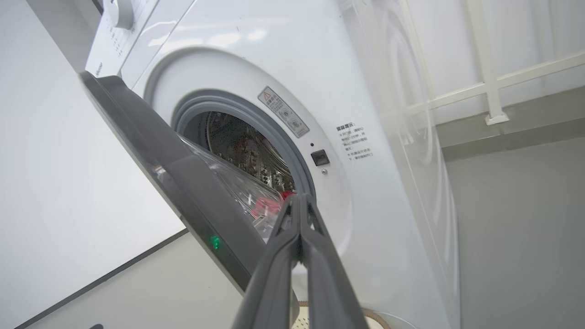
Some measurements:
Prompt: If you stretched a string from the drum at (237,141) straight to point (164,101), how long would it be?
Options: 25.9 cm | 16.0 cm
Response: 25.9 cm

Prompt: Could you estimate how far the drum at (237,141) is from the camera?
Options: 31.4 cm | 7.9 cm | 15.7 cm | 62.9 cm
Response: 62.9 cm

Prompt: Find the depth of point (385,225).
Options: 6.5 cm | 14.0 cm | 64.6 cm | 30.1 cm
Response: 30.1 cm

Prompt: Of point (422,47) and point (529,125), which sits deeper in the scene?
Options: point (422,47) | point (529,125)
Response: point (422,47)

